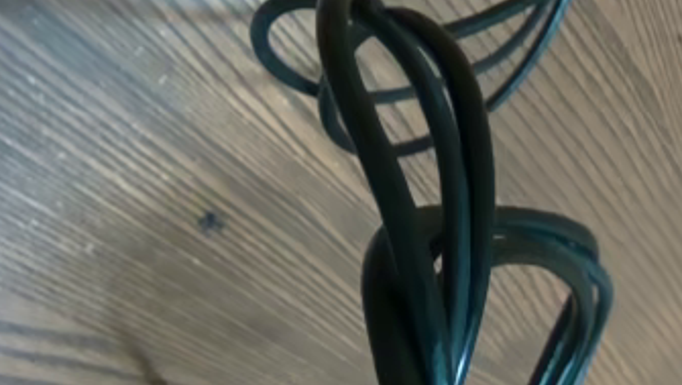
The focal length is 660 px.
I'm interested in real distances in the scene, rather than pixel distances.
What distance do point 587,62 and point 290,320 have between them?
0.682 feet

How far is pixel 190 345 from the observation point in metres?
0.303

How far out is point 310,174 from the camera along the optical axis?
0.963 ft

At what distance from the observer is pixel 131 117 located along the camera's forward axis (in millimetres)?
245

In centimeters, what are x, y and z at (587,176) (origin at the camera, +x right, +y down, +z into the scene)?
(15.2, -1.0, 39.4)

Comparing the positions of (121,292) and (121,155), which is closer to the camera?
(121,155)

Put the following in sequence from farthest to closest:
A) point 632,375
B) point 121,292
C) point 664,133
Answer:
point 632,375 > point 664,133 > point 121,292

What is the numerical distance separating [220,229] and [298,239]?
0.125ft

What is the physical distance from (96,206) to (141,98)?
44 millimetres

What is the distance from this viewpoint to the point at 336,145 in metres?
0.294

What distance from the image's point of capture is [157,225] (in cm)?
26.9

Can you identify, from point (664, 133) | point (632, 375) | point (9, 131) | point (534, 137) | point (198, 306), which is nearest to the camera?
point (9, 131)

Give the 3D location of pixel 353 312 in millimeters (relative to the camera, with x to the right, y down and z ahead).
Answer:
(7, 63, 344)

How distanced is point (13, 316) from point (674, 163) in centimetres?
40.1

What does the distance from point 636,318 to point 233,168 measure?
1.276 feet

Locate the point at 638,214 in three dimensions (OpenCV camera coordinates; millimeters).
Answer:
(210, 16, 445)

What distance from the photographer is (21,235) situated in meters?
0.245

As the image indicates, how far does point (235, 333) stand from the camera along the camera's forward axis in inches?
12.29

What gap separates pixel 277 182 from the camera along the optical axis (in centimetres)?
28.7

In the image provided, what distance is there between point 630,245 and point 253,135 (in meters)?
0.312

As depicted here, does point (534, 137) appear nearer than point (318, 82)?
No

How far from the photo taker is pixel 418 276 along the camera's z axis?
3.36 inches

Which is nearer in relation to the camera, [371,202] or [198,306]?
[198,306]
